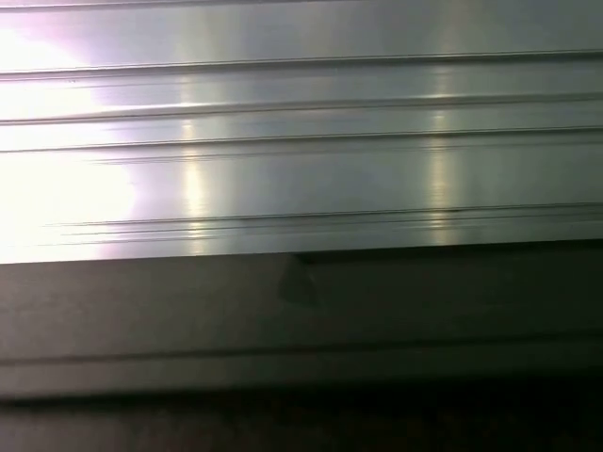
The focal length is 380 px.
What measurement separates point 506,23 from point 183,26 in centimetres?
17.0

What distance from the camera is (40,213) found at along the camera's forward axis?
0.743ft

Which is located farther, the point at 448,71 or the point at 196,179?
the point at 196,179

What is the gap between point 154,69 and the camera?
19.5 centimetres

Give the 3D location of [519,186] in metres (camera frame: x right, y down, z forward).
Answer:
(0.136, -0.028, 0.229)

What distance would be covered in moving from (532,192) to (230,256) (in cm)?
19.4

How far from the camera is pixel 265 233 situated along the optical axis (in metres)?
0.23

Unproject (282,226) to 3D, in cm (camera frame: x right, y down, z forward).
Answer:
(-1.1, -0.3, 23.3)

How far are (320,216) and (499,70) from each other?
12.6 centimetres

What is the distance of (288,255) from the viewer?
24.1 cm

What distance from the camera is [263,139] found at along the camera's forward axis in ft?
0.70

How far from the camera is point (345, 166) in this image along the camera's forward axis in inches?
8.74

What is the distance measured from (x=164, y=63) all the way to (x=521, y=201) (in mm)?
224

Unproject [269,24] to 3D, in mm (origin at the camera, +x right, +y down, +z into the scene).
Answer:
(-16, -108, 194)

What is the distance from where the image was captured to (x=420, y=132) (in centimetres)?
20.9

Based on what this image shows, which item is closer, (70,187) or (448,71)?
(448,71)

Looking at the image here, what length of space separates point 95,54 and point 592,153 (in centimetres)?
29.0

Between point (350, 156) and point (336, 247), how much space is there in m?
0.06

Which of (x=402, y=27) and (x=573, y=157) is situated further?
(x=573, y=157)

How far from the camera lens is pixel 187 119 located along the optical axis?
20.3 cm

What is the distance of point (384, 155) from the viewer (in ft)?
0.72
